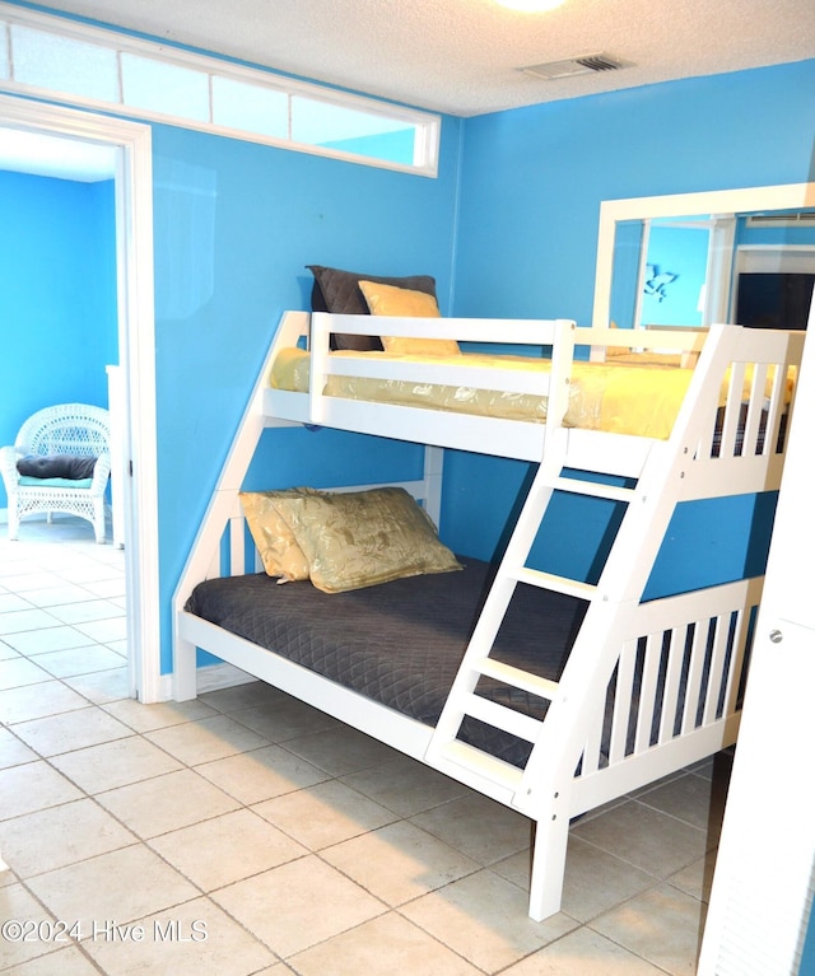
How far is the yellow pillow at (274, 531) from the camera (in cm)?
352.7
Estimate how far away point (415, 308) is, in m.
3.50
